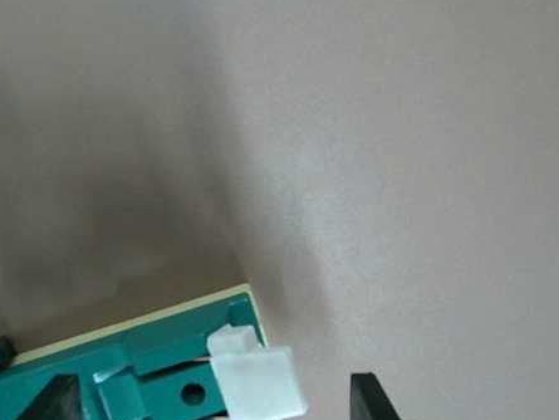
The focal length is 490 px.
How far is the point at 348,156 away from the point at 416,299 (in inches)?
2.85

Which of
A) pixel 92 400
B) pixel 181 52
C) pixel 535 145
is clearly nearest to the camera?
pixel 92 400

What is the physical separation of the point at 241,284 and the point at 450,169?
0.349 ft

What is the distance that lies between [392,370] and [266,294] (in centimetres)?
6.9

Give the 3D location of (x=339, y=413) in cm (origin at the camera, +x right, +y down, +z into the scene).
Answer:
(2.8, 9.4, 22.5)

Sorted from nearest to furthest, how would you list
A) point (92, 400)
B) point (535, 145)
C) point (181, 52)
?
1. point (92, 400)
2. point (181, 52)
3. point (535, 145)

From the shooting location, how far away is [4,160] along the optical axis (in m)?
0.20

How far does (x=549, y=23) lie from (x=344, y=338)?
0.550 ft

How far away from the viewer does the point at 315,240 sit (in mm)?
218

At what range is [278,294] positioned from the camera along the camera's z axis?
21.7cm

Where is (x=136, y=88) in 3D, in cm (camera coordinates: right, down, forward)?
(-6.1, -5.1, 20.3)

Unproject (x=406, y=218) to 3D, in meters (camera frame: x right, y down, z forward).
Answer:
(0.056, 0.004, 0.222)

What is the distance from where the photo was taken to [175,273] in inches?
8.29

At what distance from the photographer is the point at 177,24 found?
204mm

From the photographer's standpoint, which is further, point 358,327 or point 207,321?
point 358,327

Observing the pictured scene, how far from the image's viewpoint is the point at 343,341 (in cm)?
22.3

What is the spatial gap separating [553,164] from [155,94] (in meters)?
0.18

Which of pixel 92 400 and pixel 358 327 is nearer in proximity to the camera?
pixel 92 400

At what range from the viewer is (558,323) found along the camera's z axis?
235 mm

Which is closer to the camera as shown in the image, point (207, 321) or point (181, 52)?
point (207, 321)

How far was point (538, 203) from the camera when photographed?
229 millimetres

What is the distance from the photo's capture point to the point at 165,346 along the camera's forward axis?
0.551 feet

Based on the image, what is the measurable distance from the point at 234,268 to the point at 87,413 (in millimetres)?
82
